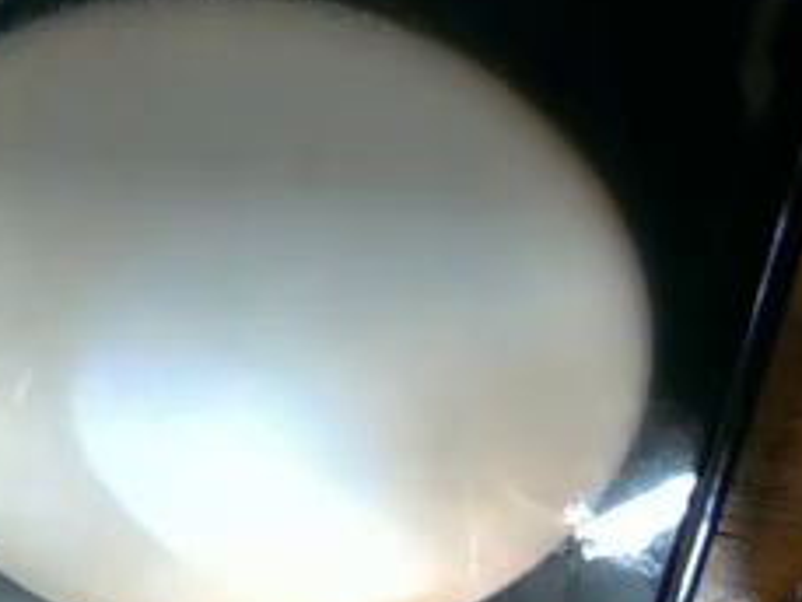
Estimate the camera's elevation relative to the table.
about 72mm
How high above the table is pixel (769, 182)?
about 0mm
